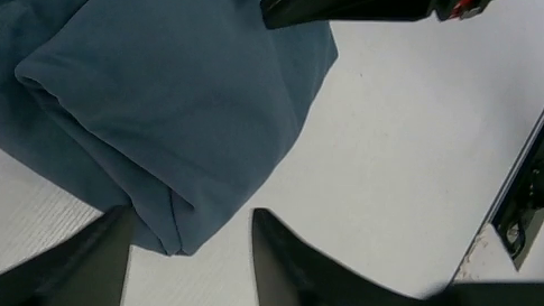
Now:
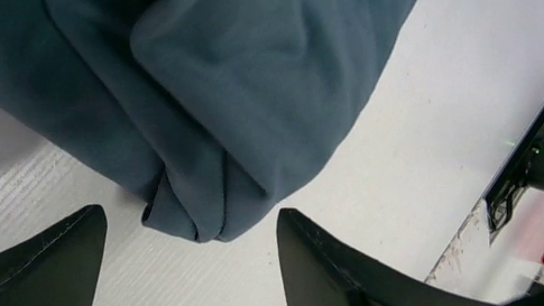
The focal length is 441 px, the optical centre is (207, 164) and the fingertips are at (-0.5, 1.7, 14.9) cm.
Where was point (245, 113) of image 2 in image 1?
[170, 155]
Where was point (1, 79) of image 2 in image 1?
[18, 143]
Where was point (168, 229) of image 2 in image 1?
[144, 244]
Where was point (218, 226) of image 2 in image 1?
[176, 240]
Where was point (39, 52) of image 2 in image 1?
[39, 127]
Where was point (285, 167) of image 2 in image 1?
[206, 188]
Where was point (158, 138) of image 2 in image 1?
[119, 176]
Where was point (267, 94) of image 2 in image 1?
[189, 142]
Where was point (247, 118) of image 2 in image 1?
[172, 157]
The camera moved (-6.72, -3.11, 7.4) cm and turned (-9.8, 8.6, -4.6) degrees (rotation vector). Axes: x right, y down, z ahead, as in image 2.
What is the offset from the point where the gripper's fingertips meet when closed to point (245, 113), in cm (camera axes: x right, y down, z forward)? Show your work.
Match in image 1: (170, 155)
Lens distortion: small
Without the rotation = (170, 155) rotated by (9.8, -8.6, 4.6) degrees = (105, 71)
Disparity in x = 105 - 245 = -140 px
Pixels from centre = 105 - 207 = -102 px
Depth = (focal length * move right - pixels from centre * move ahead) / disparity = (441 * (-6.72) - (-102) * 7.4) / (-140) = (-2963.52 - (-754.8)) / (-140) = -2208.72 / (-140) = 15.8 cm
Right of the camera = (x - centre x) * depth / focal length = (245 - 207) * 15.8 / 441 = 1.4 cm
Down from the camera = (y - centre y) * depth / focal length = (113 - 164) * 15.8 / 441 = -1.8 cm
From the fingertips = (right, down, depth) - fingertips = (1.4, -1.8, 15.8) - (-0.5, 1.7, 14.9) = (1.9, -3.5, 0.9) cm
Between the fingers? no
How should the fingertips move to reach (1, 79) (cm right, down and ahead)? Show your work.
Match in image 1: (18, 143)
Lens distortion: small
Without the rotation = (18, 143) rotated by (9.8, -8.6, 4.6) degrees = (-67, 41)
Disparity in x = -67 - 1 = -68 px
Pixels from centre = -67 - 207 = -274 px
Depth = (focal length * move right - pixels from centre * move ahead) / disparity = (441 * (-6.72) - (-274) * 7.4) / (-68) = (-2963.52 - (-2027.6)) / (-68) = -935.92 / (-68) = 13.8 cm
Right of the camera = (x - centre x) * depth / focal length = (1 - 207) * 13.8 / 441 = -6.4 cm
Down from the camera = (y - centre y) * depth / focal length = (79 - 164) * 13.8 / 441 = -2.7 cm
From the fingertips = (right, down, depth) - fingertips = (-6.4, -2.7, 13.8) - (-0.5, 1.7, 14.9) = (-5.9, -4.4, -1.1) cm
Between the fingers? no
